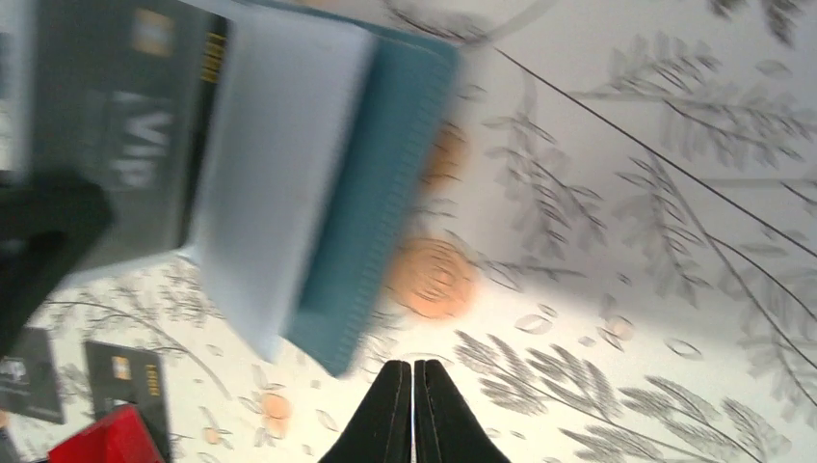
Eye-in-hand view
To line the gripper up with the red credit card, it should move 15.1 cm left and 10.9 cm down.
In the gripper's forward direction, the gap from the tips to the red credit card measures 6.5 cm.
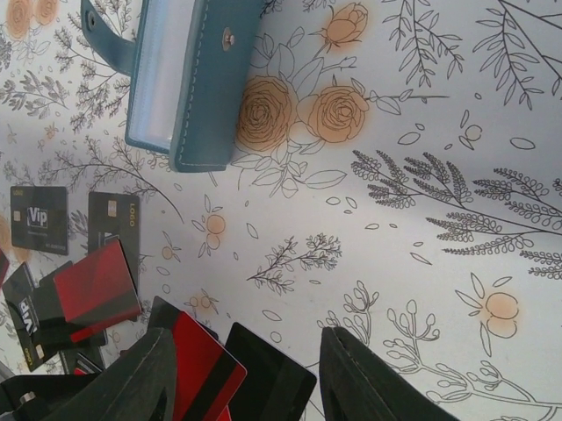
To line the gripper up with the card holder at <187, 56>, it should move 2.8 cm left and 6.4 cm up.
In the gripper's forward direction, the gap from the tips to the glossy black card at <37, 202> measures 20.9 cm.
